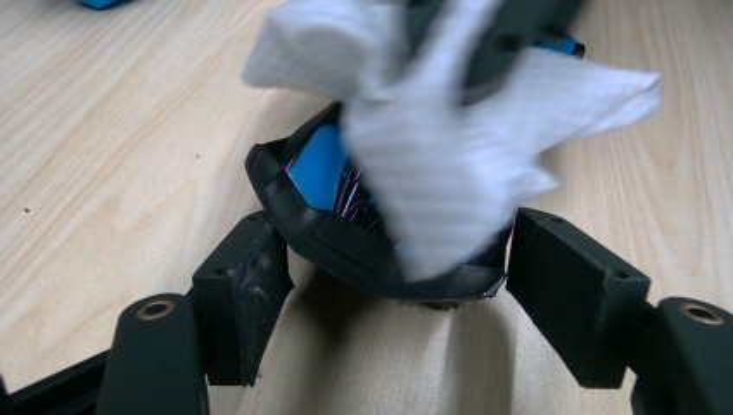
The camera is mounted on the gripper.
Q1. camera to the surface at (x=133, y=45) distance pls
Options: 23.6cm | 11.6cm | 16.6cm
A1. 16.6cm

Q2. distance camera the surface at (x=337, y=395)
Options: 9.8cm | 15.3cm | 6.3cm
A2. 9.8cm

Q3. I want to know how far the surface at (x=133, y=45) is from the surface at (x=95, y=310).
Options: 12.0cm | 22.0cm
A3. 12.0cm

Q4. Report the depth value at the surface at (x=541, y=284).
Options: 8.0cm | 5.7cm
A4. 8.0cm

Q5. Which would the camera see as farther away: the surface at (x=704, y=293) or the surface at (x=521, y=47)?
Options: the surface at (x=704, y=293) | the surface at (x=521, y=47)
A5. the surface at (x=704, y=293)

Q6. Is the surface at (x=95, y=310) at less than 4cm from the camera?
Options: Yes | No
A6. No

